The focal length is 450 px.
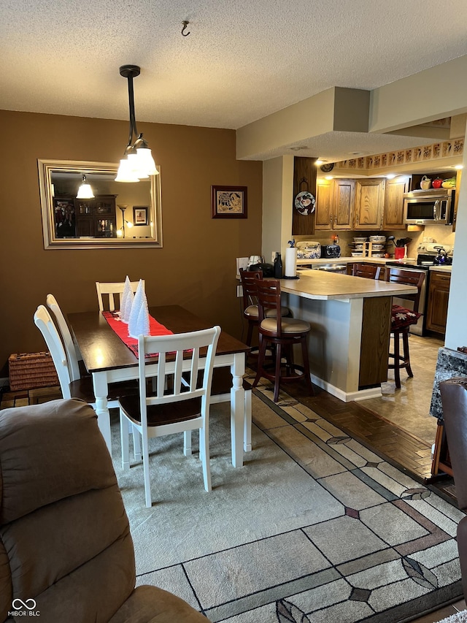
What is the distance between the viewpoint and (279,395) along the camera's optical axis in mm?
3834

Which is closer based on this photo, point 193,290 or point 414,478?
point 414,478

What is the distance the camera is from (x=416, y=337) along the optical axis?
5863 mm

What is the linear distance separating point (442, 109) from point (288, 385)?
2.48 m

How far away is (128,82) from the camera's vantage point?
3.02 m

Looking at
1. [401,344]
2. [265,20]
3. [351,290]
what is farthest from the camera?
[401,344]

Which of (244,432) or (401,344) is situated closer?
(244,432)

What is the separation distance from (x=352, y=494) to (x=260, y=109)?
311 cm

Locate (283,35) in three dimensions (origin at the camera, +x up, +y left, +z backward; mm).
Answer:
(1424, -258, -2318)

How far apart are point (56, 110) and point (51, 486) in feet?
12.0

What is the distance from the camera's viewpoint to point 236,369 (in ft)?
8.69

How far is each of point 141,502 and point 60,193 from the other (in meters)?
2.91

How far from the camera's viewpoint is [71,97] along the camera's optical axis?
3457 millimetres

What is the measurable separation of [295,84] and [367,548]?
290 centimetres

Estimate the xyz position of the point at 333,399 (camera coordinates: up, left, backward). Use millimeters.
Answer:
(-745, -841, -3791)

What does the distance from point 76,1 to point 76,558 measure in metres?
2.14

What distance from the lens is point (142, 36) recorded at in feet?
7.64

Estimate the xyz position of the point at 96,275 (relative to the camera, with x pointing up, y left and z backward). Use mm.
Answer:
(345, 1320, -4332)

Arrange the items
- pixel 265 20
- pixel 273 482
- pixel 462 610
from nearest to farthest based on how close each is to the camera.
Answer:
pixel 462 610, pixel 265 20, pixel 273 482

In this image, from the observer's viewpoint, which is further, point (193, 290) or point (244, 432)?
point (193, 290)

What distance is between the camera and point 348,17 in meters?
2.12

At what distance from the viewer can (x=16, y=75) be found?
2.94 meters

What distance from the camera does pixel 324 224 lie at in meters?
6.83
